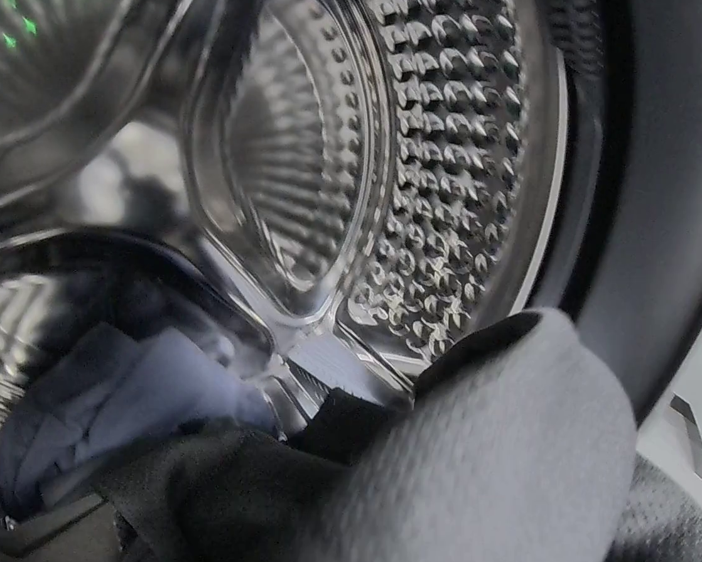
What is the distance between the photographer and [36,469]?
5.47 inches

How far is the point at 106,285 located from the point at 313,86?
27.0 cm

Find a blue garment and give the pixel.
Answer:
[117, 396]

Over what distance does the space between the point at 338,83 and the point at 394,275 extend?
211mm

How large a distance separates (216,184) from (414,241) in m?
0.198

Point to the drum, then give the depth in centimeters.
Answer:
[304, 147], 31.5 centimeters

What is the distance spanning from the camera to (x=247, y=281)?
306 millimetres

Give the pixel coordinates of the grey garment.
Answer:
(457,534)

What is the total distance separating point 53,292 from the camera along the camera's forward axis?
204 mm

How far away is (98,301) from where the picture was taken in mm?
233

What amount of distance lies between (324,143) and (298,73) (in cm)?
7.7

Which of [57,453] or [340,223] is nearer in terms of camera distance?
[57,453]

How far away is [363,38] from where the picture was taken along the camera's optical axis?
0.281 m

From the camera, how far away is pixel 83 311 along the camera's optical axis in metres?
0.227

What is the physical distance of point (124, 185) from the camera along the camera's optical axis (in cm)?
20.0

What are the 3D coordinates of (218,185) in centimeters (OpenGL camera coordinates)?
(-10.6, 8.0, -24.7)

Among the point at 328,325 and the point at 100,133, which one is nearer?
the point at 100,133

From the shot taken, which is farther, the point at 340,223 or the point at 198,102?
the point at 340,223

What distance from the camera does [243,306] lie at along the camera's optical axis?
1.044 feet

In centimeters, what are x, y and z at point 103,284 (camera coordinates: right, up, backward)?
(-21.1, 0.1, -23.2)
